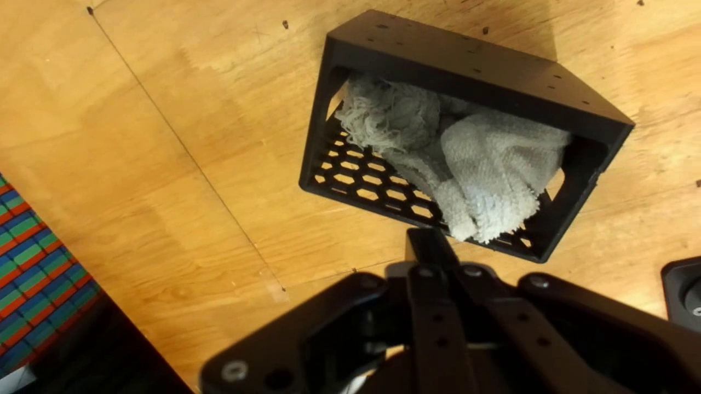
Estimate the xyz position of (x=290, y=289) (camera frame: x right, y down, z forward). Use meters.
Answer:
(-0.067, 0.098, 0.435)

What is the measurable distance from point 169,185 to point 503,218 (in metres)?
0.322

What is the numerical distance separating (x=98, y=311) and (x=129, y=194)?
39.9cm

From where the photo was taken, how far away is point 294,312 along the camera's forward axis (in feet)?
0.347

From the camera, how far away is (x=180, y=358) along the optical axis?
53.5 centimetres

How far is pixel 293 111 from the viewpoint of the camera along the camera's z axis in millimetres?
333

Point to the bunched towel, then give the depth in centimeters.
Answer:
(493, 169), 19.9 centimeters

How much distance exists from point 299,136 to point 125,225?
0.771ft

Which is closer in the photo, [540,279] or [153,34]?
[540,279]

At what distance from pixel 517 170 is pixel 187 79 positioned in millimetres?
273

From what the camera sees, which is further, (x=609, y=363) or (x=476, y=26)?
(x=476, y=26)

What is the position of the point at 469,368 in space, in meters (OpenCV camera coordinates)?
(0.023, 0.033, 0.078)

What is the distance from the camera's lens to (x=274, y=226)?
39.7 centimetres

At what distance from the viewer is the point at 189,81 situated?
0.338 m

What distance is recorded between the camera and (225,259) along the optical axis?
430 mm

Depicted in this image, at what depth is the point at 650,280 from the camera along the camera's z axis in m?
0.349

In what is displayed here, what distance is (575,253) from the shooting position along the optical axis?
34.9cm

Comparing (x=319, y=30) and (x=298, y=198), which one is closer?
(x=319, y=30)
